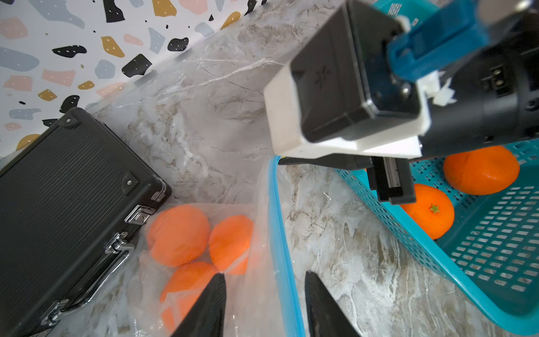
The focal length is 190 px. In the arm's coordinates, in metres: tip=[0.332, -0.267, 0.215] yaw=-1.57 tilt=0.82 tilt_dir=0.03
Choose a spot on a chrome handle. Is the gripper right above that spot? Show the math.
Chrome handle: pixel (118, 246)
Going straight down, the gripper lands at: (270, 260)
Gap right in the picture: about -0.210 m
Gap up in the picture: about 0.019 m
Picture right, in the arm's axes = (cos(yaw), sin(yaw)) = (cos(-1.57), sin(-1.57)) = (0.001, -1.000)
Picture up, in the arm's axes = (-sin(yaw), cos(yaw)) = (1.000, 0.001)
Move = gap right * picture right + gap up * picture up = -0.210 * (0.001, -1.000) + 0.019 * (1.000, 0.001) = (0.019, 0.210) m
New position = tip + move = (0.332, -0.267) + (0.019, 0.210) = (0.351, -0.057) m
Length of the move = sqrt(0.019^2 + 0.210^2) = 0.211 m
Lined up (within 0.02 m)? 0.211 >= 0.02, so no
